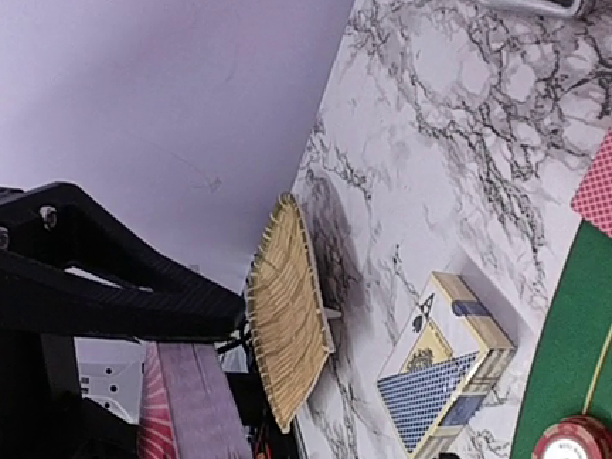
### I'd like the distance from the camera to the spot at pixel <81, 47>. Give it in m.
0.475 m

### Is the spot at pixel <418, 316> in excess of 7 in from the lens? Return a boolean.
true

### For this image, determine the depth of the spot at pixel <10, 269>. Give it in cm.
9.4 cm

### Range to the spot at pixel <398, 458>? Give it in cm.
29.4 cm

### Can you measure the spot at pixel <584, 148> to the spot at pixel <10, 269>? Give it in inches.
8.8 in

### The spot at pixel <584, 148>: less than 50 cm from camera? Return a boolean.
true

